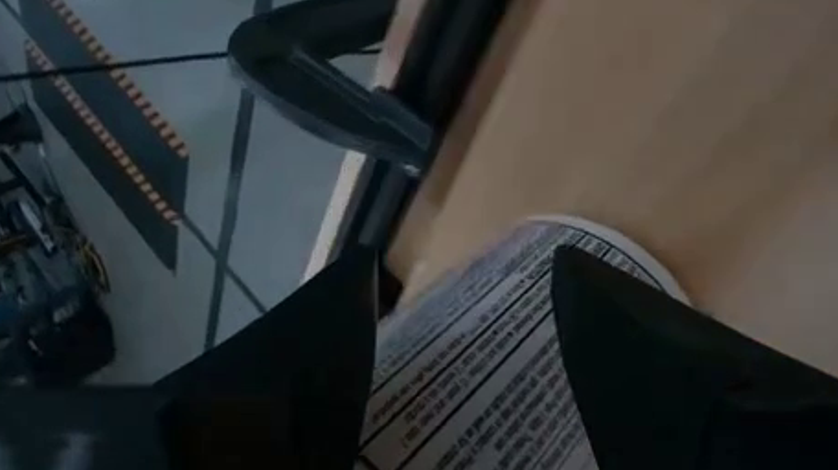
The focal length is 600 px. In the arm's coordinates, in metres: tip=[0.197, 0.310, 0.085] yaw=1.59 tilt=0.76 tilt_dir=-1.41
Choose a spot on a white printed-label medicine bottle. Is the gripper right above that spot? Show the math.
White printed-label medicine bottle: pixel (500, 362)
Spot straight below the gripper: (606, 189)
Error right in the picture ≈ 0.008 m (measured parallel to the ground, though from here the point appears left of the landing spot)
Error up in the picture ≈ -0.015 m
Picture right, in the arm's axes = (cos(yaw), sin(yaw)) = (cos(1.59), sin(1.59)) = (-0.019, 1.000)
Picture up, in the arm's axes = (-sin(yaw), cos(yaw)) = (-1.000, -0.019)
Move = error right × picture right + error up × picture up = 0.008 × (-0.019, 1.000) + (-0.015) × (-1.000, -0.019) = (0.015, 0.008) m
New position = tip + move = (0.197, 0.310) + (0.015, 0.008) = (0.212, 0.318) m
Length of the move = √(0.015² + 0.008²) = 0.017 m
Lined up (within 0.02 m)? 0.017 < 0.02, so yes
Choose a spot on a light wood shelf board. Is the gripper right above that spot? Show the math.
Light wood shelf board: pixel (748, 78)
Spot straight below the gripper: (606, 189)
Error right in the picture ≈ 0.026 m
Error up in the picture ≈ 0.032 m
Picture right, in the arm's axes = (cos(yaw), sin(yaw)) = (cos(1.59), sin(1.59)) = (-0.019, 1.000)
Picture up, in the arm's axes = (-sin(yaw), cos(yaw)) = (-1.000, -0.019)
Move = error right × picture right + error up × picture up = 0.026 × (-0.019, 1.000) + 0.032 × (-1.000, -0.019) = (-0.032, 0.025) m
New position = tip + move = (0.197, 0.310) + (-0.032, 0.025) = (0.165, 0.335) m
Length of the move = √((-0.032)² + 0.025²) = 0.041 m
Lined up (within 0.02 m)? 0.041 ≥ 0.02, so no
